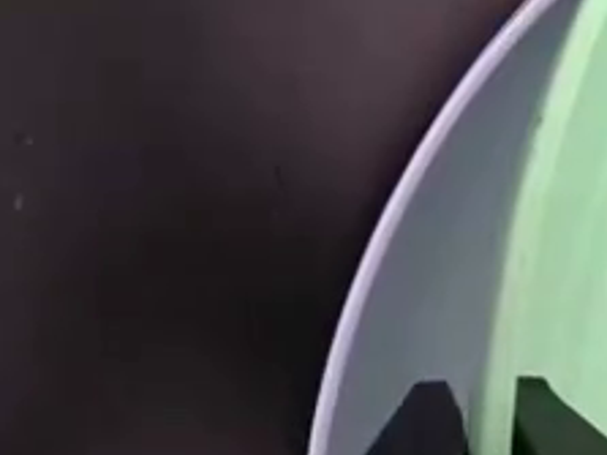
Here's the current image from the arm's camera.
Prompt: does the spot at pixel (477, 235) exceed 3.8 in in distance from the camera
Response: Yes

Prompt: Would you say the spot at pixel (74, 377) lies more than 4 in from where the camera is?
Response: Yes

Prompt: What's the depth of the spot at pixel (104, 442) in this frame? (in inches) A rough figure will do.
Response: 6 in

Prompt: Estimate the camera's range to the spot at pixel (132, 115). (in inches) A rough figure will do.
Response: 6 in

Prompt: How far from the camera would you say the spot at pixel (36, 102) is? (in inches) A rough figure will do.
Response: 6 in

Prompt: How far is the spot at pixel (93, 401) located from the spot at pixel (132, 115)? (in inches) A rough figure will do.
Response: 2 in

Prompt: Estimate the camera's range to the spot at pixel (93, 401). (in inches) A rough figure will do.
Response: 6 in

